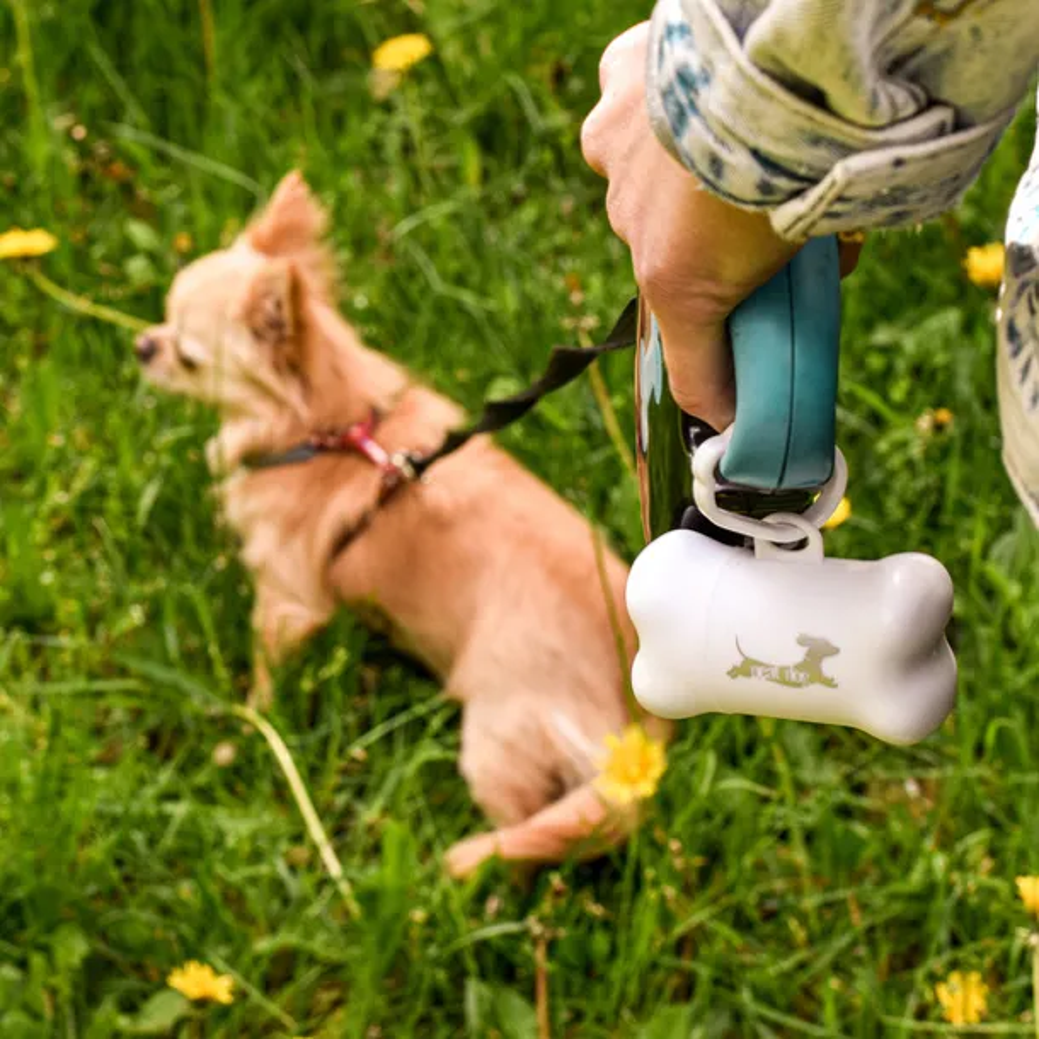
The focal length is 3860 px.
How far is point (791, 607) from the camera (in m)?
0.975
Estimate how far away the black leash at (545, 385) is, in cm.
115.6
